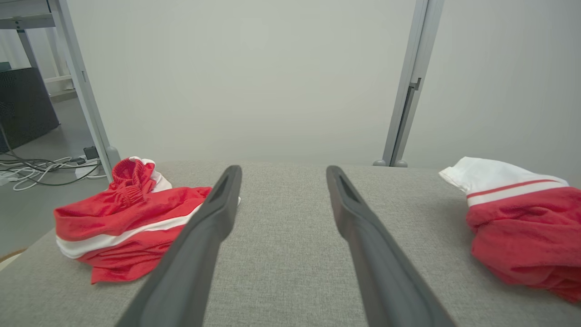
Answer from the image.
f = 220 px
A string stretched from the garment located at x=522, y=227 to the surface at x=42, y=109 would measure 96.4 in.
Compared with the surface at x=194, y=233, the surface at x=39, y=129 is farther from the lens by 56.4 in.
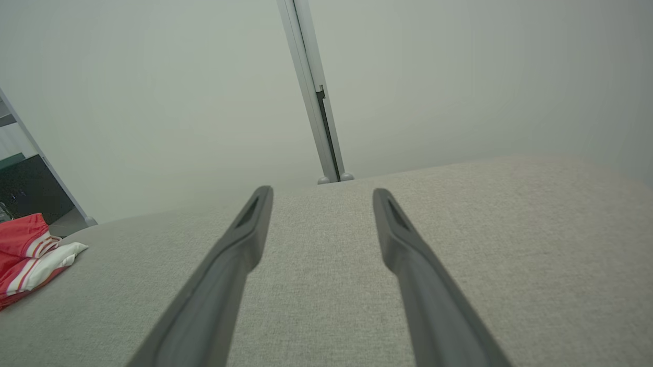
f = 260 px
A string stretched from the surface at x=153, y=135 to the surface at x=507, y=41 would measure 38.2 in.
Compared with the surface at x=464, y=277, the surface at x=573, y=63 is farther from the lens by 12.6 in.
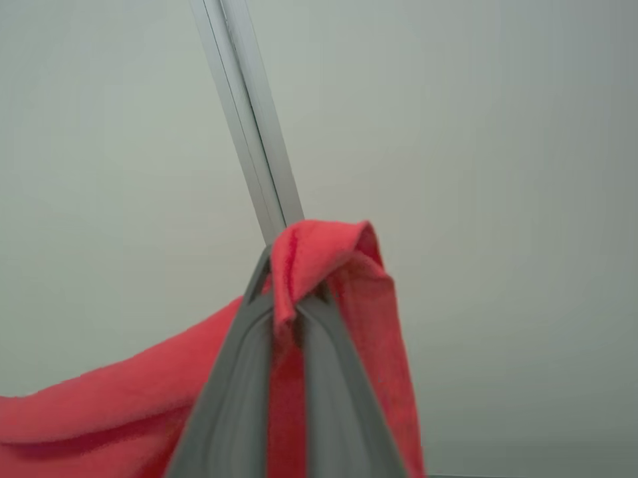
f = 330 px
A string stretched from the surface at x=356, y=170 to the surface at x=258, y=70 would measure 7.2 in.
